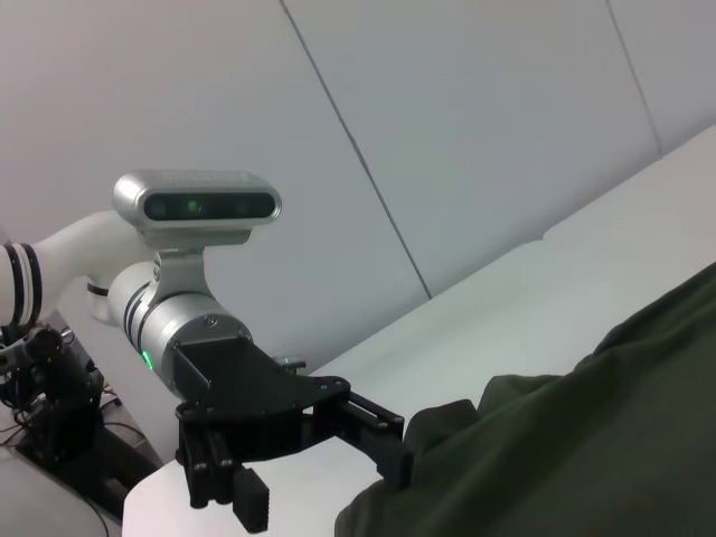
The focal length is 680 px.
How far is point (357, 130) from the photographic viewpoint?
81.3 cm

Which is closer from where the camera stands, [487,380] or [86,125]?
[487,380]

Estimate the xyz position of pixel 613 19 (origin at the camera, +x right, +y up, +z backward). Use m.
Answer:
(0.319, 0.322, -0.875)

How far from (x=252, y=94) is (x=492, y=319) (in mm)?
367

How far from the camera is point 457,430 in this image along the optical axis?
0.545m

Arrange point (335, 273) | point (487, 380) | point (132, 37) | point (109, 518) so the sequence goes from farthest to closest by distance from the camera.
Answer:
point (109, 518) > point (335, 273) > point (132, 37) > point (487, 380)

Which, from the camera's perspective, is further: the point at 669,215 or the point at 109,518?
the point at 109,518

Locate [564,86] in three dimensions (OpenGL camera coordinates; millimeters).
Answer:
(257, 236, -876)

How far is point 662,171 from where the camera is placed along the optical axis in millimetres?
868

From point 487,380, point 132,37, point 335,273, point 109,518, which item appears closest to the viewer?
point 487,380

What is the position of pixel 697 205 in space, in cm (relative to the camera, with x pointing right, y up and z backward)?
(35.6, 7.0, -73.2)

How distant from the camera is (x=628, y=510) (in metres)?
0.399

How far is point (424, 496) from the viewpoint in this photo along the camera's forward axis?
492 mm

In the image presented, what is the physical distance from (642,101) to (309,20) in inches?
18.02

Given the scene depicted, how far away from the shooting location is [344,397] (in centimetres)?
33.5

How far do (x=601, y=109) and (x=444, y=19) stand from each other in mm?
246

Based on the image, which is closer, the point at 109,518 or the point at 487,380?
the point at 487,380

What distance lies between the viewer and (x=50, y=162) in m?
0.725

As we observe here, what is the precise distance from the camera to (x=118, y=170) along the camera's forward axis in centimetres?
74.6

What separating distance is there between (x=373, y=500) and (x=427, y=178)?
450mm

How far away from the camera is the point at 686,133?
0.938 meters

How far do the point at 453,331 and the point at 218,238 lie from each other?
0.402 meters

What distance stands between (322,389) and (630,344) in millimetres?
312
